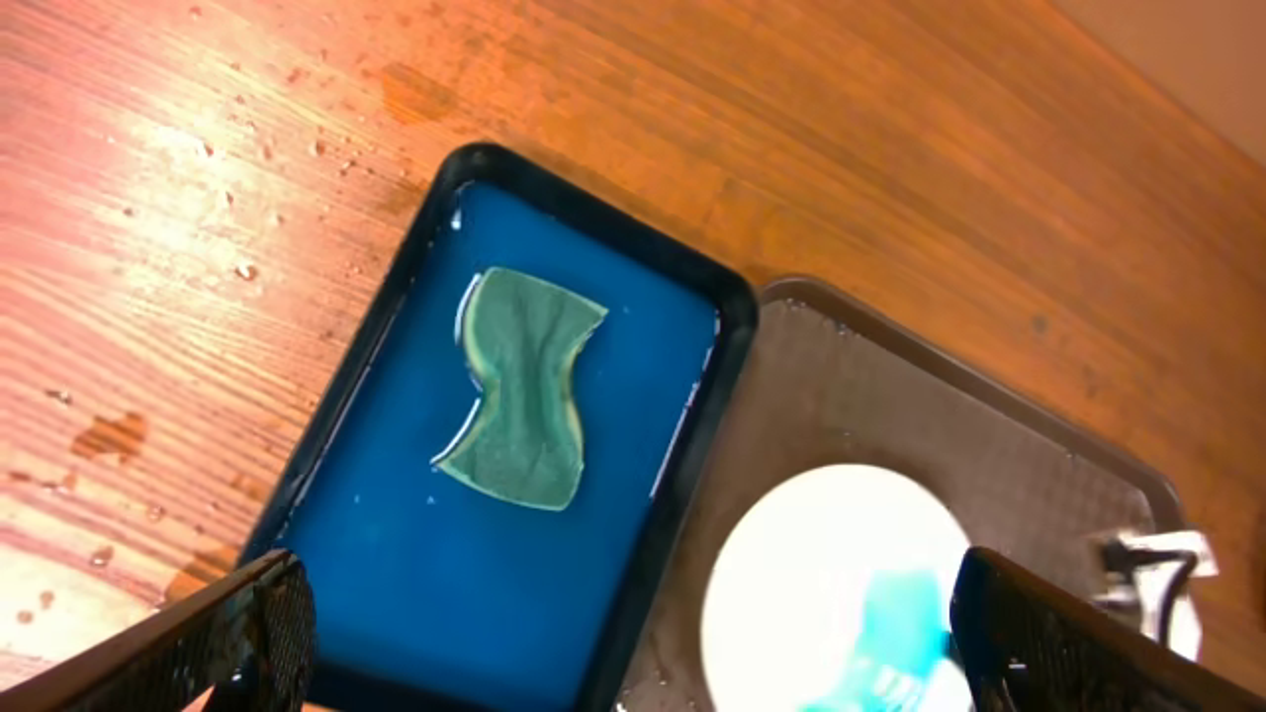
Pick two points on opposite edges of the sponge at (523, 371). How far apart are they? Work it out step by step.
Real span ≈ 11.1 cm
Opposite edges: (502, 499), (540, 279)
Span in pixels = √((540 − 502)² + (499 − 279)²) = 223 px
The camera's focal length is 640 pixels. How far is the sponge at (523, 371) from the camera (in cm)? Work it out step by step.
Distance from the camera = focal length × real span ÷ span in pixels = 640 × 11.1 ÷ 223 = 31.9 cm
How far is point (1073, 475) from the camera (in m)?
0.464
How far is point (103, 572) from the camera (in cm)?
28.8
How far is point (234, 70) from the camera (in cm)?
32.3
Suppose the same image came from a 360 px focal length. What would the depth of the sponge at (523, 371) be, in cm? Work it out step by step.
Distance from the camera = focal length × real span ÷ span in pixels = 360 × 11.1 ÷ 223 = 17.9 cm
